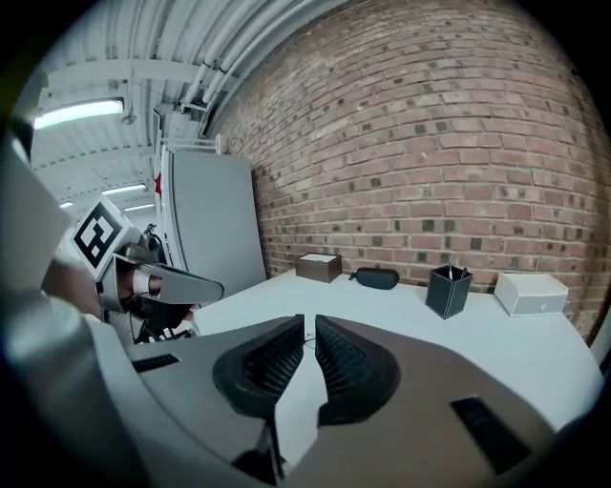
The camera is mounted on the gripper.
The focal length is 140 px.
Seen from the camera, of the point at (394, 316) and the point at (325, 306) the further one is the point at (325, 306).
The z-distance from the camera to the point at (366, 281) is 51.8 centimetres.
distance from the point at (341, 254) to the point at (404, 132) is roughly 57.9 centimetres
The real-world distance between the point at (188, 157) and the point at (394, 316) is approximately 113.8 centimetres.
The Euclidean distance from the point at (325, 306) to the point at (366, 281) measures 18.8 centimetres.
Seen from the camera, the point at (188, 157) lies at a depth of 57.5 centimetres.
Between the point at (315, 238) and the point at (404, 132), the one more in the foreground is the point at (404, 132).
